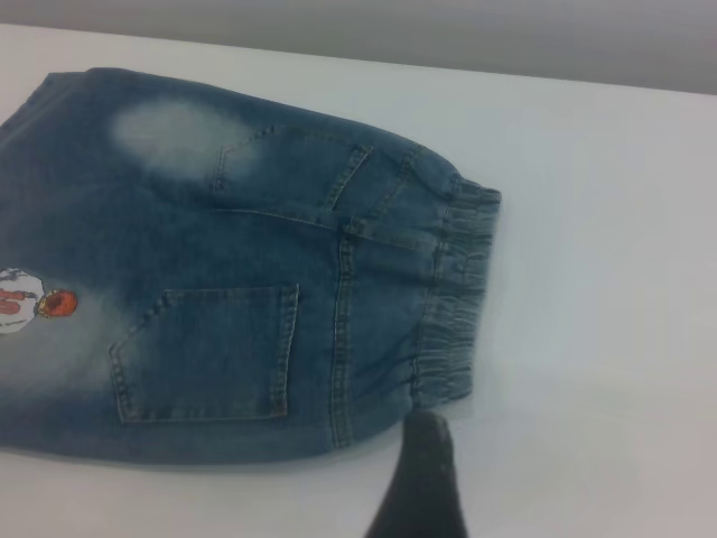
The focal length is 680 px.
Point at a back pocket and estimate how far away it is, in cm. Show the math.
Location: (205, 358)
Edges: (111, 358), (289, 352)
Size in pixels = √((289 − 111)² + (358 − 352)²) = 178 px
Actual size ≈ 13.2 cm
Distance = focal length × actual size ÷ size in pixels = 680 × 13.2 ÷ 178 = 50.4 cm
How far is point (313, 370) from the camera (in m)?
0.503
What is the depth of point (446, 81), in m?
0.736
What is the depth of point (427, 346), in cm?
51.5
